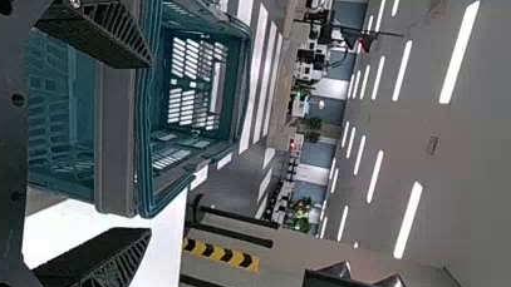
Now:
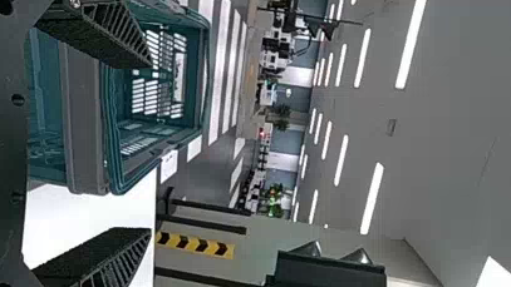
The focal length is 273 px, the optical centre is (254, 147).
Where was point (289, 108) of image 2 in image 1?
[321, 120]
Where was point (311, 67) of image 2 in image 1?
[346, 79]
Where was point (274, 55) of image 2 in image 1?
[308, 67]
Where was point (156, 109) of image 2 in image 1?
[191, 120]
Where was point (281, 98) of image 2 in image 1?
[314, 110]
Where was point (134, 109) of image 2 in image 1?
[170, 119]
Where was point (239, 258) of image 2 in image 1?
[264, 272]
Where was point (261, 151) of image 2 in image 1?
[291, 162]
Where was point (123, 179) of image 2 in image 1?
[153, 201]
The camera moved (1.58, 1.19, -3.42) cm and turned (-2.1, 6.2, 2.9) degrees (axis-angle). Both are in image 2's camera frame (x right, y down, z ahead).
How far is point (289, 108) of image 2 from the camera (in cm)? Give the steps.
Match in image 1: (321, 120)
Lens distortion: small
With the camera's turn undone = (321, 120) rotated by (2.1, -6.2, -2.9) degrees = (289, 108)
Parallax in x = 289 - 289 = 0 px, too small to triangulate
Depth ≈ 1124.8 cm
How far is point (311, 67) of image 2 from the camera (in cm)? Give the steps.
Match in image 1: (346, 79)
Lens distortion: small
With the camera's turn undone = (346, 79) rotated by (2.1, -6.2, -2.9) degrees = (311, 67)
Parallax in x = 311 - 311 = 0 px, too small to triangulate
Depth ≈ 1098.8 cm
